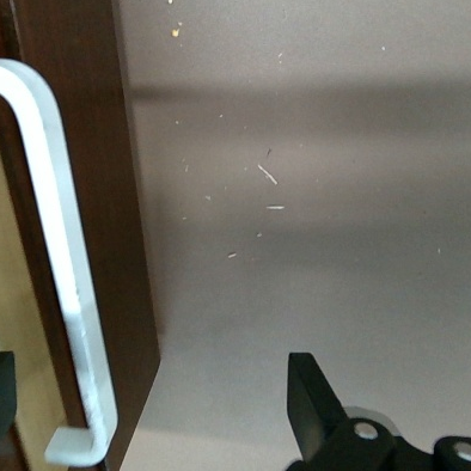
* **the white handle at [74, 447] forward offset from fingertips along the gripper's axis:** 0.02 meters
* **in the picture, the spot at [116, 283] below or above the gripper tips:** above
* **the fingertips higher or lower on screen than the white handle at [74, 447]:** higher
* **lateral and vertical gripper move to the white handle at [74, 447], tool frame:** left: 0.03 meters, then down: 0.04 meters
